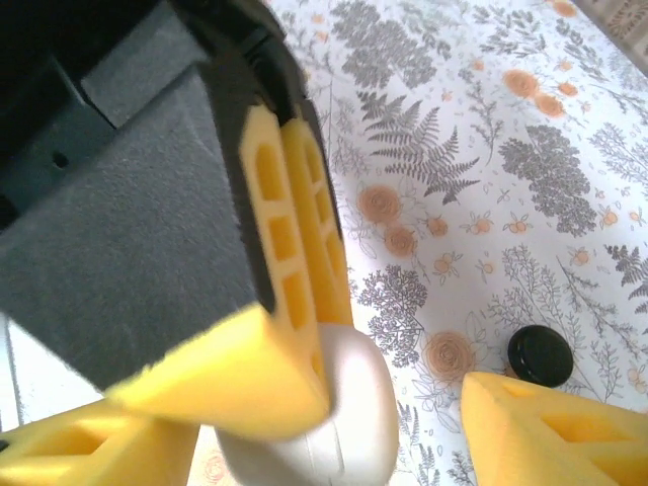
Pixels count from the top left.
Query: Distance from camera: which is greater, the spot at pixel x=332, y=351 or the tabletop @ x=486, y=133? Use a full sentence.
Result: Of the spot at pixel x=332, y=351 and the tabletop @ x=486, y=133, the one farther from the camera is the tabletop @ x=486, y=133.
Query: Farther one, the spot at pixel x=29, y=399 or the spot at pixel x=89, y=352? Use a full sentence.
Result: As for the spot at pixel x=29, y=399 and the spot at pixel x=89, y=352, the farther away is the spot at pixel x=29, y=399.
Query: The spot at pixel x=381, y=42 — depth? Use a full sentence.
Result: The camera sees the spot at pixel x=381, y=42 at a depth of 46.0 cm.
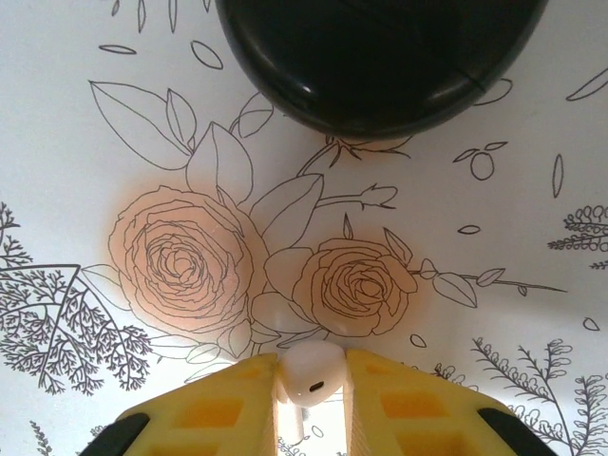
Query: Distance from camera: which is greater, the puck @ x=380, y=57 or the spot at pixel x=67, y=193? Use a full sentence.
Result: Of the puck @ x=380, y=57 and the spot at pixel x=67, y=193, the one farther from the camera is the spot at pixel x=67, y=193.
Query: Farther one, the spot at pixel x=95, y=427 or the spot at pixel x=88, y=110? Use a full sentence.
Result: As for the spot at pixel x=95, y=427 and the spot at pixel x=88, y=110, the farther away is the spot at pixel x=95, y=427.
Query: The spot at pixel x=28, y=219 — depth? Use a full sentence.
Result: The camera sees the spot at pixel x=28, y=219 at a depth of 9.2 cm.
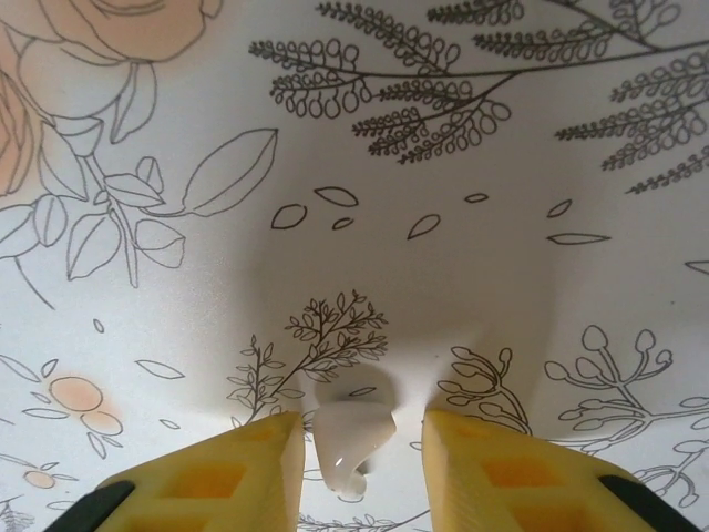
Query: Distance from camera: which is greater, the spot at pixel x=137, y=85 or the earbud @ x=351, y=433? Use a full sentence.
Result: Of the spot at pixel x=137, y=85 and the earbud @ x=351, y=433, the one farther from the camera is the earbud @ x=351, y=433.
Query: Farther one, the spot at pixel x=68, y=391 or the spot at pixel x=506, y=447? Use a full sentence.
Result: As for the spot at pixel x=68, y=391 and the spot at pixel x=506, y=447, the farther away is the spot at pixel x=68, y=391.
Query: The spot at pixel x=588, y=502 — depth? Use a full sentence.
Result: The camera sees the spot at pixel x=588, y=502 at a depth of 5.7 cm.
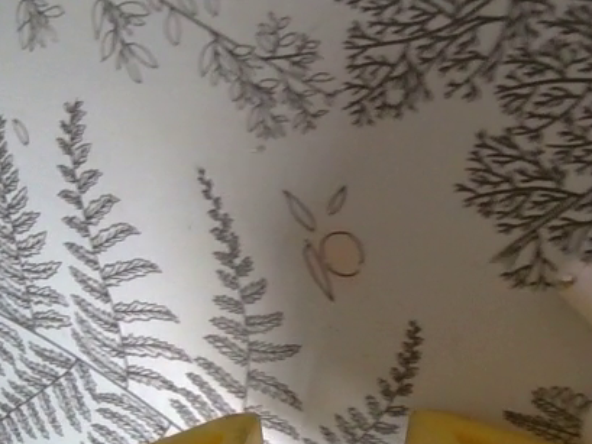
Query: The spot at pixel x=319, y=32 — depth? Use a full sentence.
Result: The camera sees the spot at pixel x=319, y=32 at a depth of 8.3 cm.
